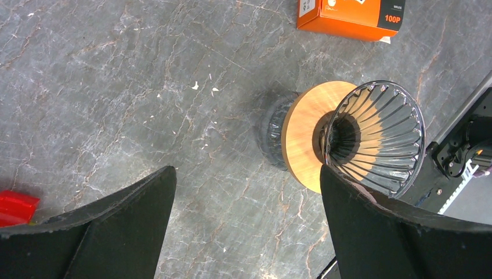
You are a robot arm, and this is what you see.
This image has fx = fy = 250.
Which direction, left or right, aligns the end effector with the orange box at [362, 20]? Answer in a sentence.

The lateral correction needed for the orange box at [362, 20] is to the right.

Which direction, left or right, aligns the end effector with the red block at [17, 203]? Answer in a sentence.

The lateral correction needed for the red block at [17, 203] is to the left.

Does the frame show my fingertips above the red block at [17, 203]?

Yes.

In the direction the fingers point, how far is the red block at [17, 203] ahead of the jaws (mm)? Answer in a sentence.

The remaining forward travel before the fingers are even with the red block at [17, 203] is 32 millimetres.

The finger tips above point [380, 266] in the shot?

Yes.

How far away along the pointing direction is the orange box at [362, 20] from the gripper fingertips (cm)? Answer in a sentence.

Depth-wise, along the approach, the orange box at [362, 20] lies in front of the fingers by 23.9 centimetres.

